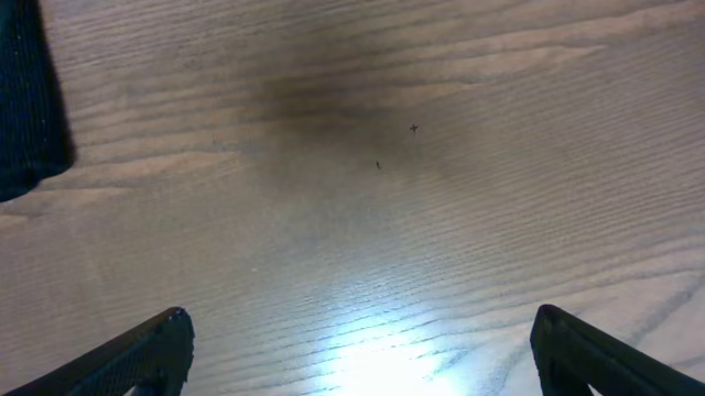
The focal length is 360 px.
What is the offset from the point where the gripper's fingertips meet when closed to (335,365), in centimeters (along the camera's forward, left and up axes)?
(15.7, 1.3, -8.5)

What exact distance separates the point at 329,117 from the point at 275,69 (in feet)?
0.178

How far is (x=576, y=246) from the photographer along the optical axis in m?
0.259

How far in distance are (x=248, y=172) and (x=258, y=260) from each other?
64mm

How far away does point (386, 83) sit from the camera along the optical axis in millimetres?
266

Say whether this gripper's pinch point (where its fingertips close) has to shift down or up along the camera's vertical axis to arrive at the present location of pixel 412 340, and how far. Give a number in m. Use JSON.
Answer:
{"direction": "down", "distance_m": 0.067}

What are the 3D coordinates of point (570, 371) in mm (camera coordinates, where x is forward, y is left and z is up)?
(80, -48, -39)

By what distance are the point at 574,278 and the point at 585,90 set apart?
14.1cm

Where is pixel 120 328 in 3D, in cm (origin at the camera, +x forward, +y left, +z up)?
(25.2, 16.8, -9.3)

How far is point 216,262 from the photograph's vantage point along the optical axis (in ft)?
0.841

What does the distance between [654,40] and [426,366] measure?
0.300 metres

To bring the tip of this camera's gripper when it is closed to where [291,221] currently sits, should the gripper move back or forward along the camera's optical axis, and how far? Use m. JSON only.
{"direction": "forward", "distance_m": 0.163}

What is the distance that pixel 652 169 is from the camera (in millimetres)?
263

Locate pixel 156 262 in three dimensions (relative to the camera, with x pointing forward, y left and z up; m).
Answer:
(0.256, 0.143, -0.046)

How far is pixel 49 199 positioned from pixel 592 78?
0.413 meters

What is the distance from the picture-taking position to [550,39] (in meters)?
0.270

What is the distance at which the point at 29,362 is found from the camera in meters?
0.250

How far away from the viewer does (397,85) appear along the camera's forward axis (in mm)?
266

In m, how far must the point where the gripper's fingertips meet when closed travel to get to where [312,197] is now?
0.171

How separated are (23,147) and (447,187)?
0.301 m

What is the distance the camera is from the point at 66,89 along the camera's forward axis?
264mm

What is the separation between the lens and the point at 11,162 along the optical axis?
245 mm
